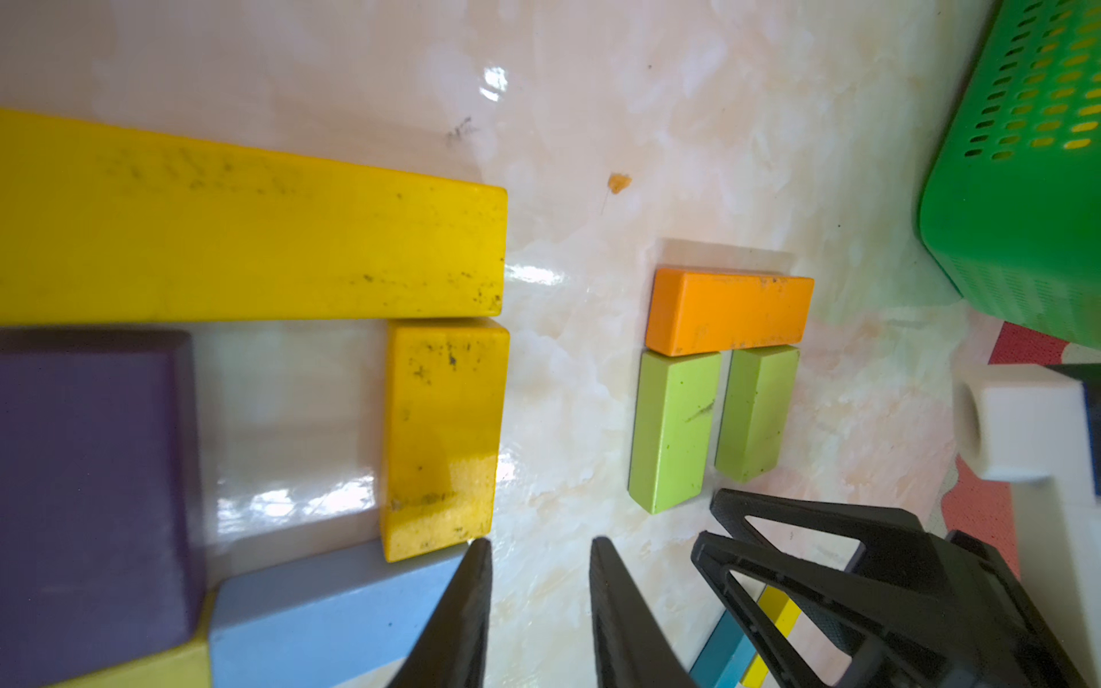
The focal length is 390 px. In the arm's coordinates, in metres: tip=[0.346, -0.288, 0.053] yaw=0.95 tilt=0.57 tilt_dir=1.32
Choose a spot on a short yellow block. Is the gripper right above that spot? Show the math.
Short yellow block: at (442, 441)
Spot straight below the gripper: (505, 500)
Offset right in the picture: about -0.017 m
Offset up in the picture: about 0.024 m
Picture right, in the arm's axes = (cos(yaw), sin(yaw)) = (cos(0.95), sin(0.95)) = (0.582, 0.813)
Picture up, in the arm's axes = (-sin(yaw), cos(yaw)) = (-0.813, 0.582)
Move = offset right * picture right + offset up * picture up = -0.017 * (0.582, 0.813) + 0.024 * (-0.813, 0.582) = (-0.029, 0.000) m
New position = tip + move = (0.346, -0.288) + (-0.029, 0.000) = (0.317, -0.288) m
Distance to move = sqrt((-0.029)^2 + 0.000^2) = 0.029 m
Lined up (within 0.02 m)? 0.029 >= 0.02, so no
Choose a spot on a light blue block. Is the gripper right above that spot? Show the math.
Light blue block: at (321, 613)
Spot straight below the gripper: (505, 500)
Offset right in the picture: about -0.049 m
Offset up in the picture: about -0.012 m
Picture right, in the arm's axes = (cos(yaw), sin(yaw)) = (cos(0.95), sin(0.95)) = (0.582, 0.813)
Picture up, in the arm's axes = (-sin(yaw), cos(yaw)) = (-0.813, 0.582)
Move = offset right * picture right + offset up * picture up = -0.049 * (0.582, 0.813) + (-0.012) * (-0.813, 0.582) = (-0.019, -0.047) m
New position = tip + move = (0.346, -0.288) + (-0.019, -0.047) = (0.327, -0.335) m
Distance to move = sqrt((-0.019)^2 + (-0.047)^2) = 0.051 m
Lined up (within 0.02 m)? 0.051 >= 0.02, so no
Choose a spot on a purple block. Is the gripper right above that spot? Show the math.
Purple block: at (90, 465)
Spot straight below the gripper: (505, 500)
Offset right in the picture: about -0.078 m
Offset up in the picture: about 0.037 m
Picture right, in the arm's axes = (cos(yaw), sin(yaw)) = (cos(0.95), sin(0.95)) = (0.582, 0.813)
Picture up, in the arm's axes = (-sin(yaw), cos(yaw)) = (-0.813, 0.582)
Move = offset right * picture right + offset up * picture up = -0.078 * (0.582, 0.813) + 0.037 * (-0.813, 0.582) = (-0.075, -0.042) m
New position = tip + move = (0.346, -0.288) + (-0.075, -0.042) = (0.271, -0.330) m
Distance to move = sqrt((-0.075)^2 + (-0.042)^2) = 0.086 m
Lined up (within 0.02 m)? 0.086 >= 0.02, so no
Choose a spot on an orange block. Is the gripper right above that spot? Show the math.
Orange block: at (727, 309)
Spot straight below the gripper: (505, 500)
Offset right in the picture: about 0.093 m
Offset up in the picture: about 0.044 m
Picture right, in the arm's axes = (cos(yaw), sin(yaw)) = (cos(0.95), sin(0.95)) = (0.582, 0.813)
Picture up, in the arm's axes = (-sin(yaw), cos(yaw)) = (-0.813, 0.582)
Move = offset right * picture right + offset up * picture up = 0.093 * (0.582, 0.813) + 0.044 * (-0.813, 0.582) = (0.018, 0.101) m
New position = tip + move = (0.346, -0.288) + (0.018, 0.101) = (0.364, -0.187) m
Distance to move = sqrt(0.018^2 + 0.101^2) = 0.103 m
Lined up (within 0.02 m)? 0.103 >= 0.02, so no
